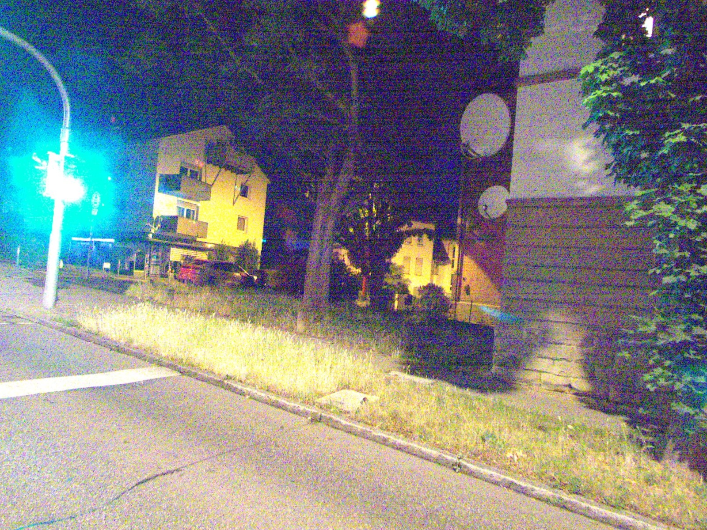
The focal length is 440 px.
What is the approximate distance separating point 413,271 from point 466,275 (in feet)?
65.1

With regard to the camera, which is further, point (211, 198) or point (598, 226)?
point (211, 198)

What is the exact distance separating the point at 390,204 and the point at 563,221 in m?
14.1

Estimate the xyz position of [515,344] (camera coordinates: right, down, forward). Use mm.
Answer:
(2640, 1243, 7096)

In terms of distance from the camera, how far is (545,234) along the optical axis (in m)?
7.09

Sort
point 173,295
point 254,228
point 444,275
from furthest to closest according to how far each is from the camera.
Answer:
point 444,275 → point 254,228 → point 173,295

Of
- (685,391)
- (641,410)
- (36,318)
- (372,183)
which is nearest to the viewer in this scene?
(685,391)

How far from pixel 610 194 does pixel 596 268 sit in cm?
109

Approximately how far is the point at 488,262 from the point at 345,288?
6980 mm

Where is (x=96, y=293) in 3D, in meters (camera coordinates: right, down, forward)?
(-7.51, 0.81, 12.63)

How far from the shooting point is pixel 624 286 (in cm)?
651

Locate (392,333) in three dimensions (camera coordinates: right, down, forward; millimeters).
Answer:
(967, 1654, 10834)

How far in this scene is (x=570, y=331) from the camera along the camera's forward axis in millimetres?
6765

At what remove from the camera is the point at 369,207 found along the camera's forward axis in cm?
2263

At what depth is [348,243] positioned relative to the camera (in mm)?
22239

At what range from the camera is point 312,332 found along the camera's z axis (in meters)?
9.88

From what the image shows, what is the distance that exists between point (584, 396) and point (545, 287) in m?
1.68

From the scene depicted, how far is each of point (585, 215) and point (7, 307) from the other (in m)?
11.1

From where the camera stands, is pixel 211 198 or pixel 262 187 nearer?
pixel 211 198

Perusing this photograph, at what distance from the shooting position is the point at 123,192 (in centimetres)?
3103

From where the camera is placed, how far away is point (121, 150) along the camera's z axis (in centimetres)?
3153

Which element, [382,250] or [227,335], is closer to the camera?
[227,335]

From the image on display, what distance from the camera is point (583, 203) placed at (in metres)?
6.84
